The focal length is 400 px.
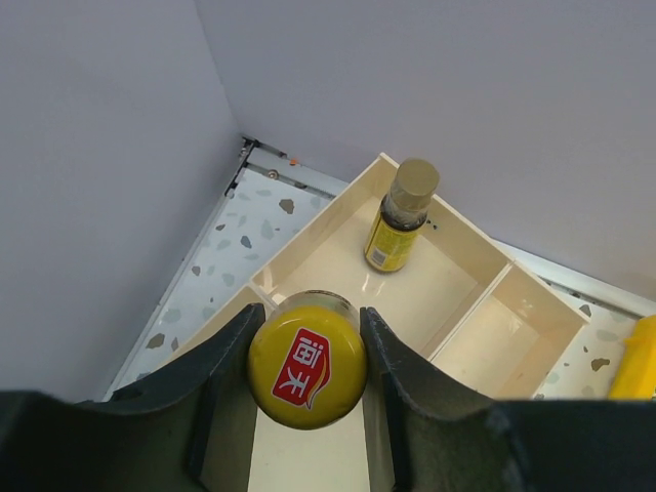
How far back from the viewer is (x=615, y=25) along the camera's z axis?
20.4cm

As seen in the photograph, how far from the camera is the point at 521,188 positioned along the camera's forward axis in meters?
0.346

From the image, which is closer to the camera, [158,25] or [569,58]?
[569,58]

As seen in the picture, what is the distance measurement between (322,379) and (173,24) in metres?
0.310

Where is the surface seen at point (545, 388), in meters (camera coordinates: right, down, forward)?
(0.196, 0.129, 0.367)

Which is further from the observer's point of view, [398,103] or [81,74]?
[398,103]

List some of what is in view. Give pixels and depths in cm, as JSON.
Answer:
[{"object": "wooden box", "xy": [466, 242], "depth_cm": 36.1}, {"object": "yellow-capped sauce bottle", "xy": [309, 375], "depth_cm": 10.2}]

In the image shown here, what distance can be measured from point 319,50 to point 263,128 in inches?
5.85

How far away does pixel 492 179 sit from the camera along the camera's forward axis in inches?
13.87

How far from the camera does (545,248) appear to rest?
0.411 metres

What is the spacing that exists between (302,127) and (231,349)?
342 mm

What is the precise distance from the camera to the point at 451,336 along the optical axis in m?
0.314

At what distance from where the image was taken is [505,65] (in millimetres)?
250

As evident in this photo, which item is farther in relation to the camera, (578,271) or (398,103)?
(578,271)

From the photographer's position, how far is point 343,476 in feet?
1.110

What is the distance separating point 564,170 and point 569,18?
126 mm

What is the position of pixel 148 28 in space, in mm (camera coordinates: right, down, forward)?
(-131, -155, 277)

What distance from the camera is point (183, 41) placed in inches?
12.61
